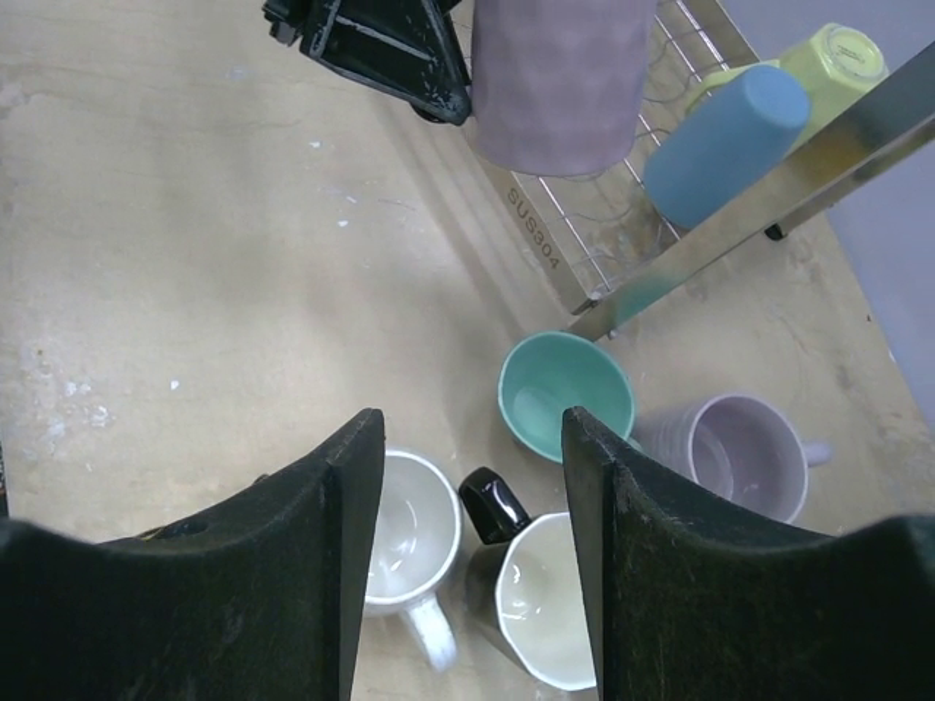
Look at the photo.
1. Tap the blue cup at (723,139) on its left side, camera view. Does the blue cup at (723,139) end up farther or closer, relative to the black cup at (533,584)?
farther
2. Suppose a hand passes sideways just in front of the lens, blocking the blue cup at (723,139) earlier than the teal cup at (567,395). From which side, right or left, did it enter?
right
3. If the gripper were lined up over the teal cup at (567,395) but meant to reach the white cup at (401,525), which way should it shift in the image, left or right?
left
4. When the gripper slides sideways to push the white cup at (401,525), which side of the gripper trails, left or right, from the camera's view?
right
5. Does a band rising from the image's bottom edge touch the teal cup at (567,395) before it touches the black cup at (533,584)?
no
